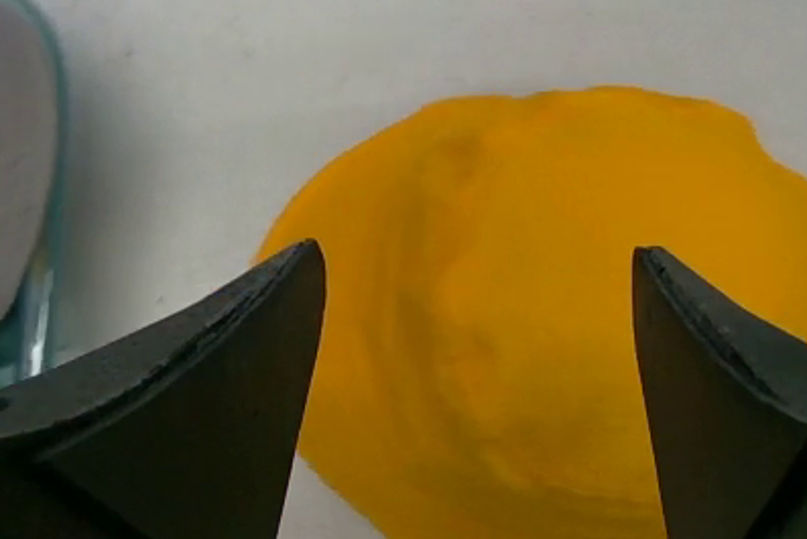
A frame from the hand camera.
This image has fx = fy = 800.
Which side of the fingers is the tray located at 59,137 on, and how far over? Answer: 19.3 cm left
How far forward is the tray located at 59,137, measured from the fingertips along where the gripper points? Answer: around 14.5 cm
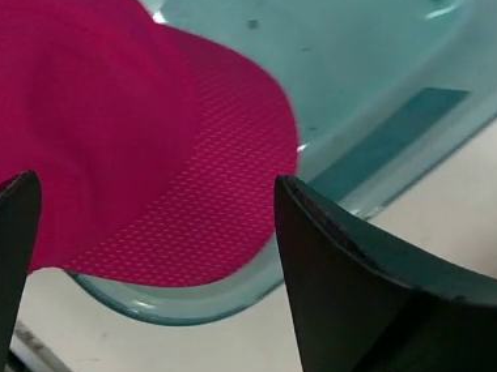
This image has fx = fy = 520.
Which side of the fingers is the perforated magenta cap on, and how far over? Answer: 5.2 cm left
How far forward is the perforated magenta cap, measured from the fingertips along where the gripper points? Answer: around 6.5 cm
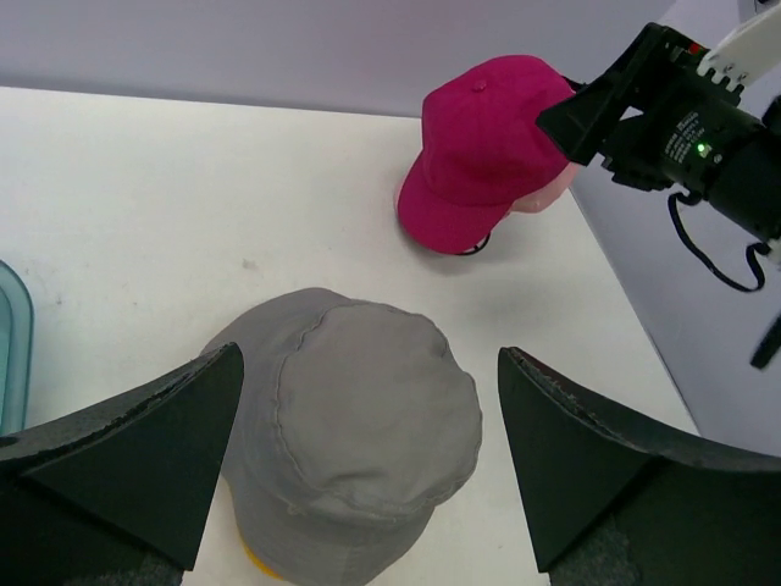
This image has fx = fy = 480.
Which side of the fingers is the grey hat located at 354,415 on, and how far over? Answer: 1.6 cm left
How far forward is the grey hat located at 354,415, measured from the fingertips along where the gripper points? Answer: around 4.9 cm
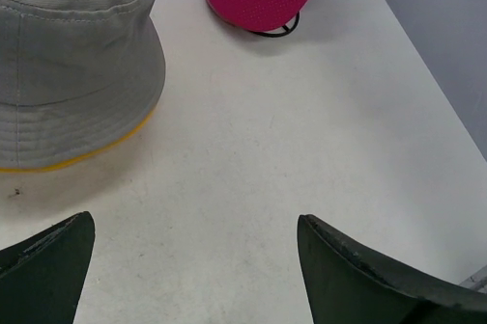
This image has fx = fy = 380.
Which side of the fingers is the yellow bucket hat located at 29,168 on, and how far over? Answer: 12.6 cm left
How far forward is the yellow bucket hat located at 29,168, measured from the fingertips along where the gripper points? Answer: around 9.4 cm
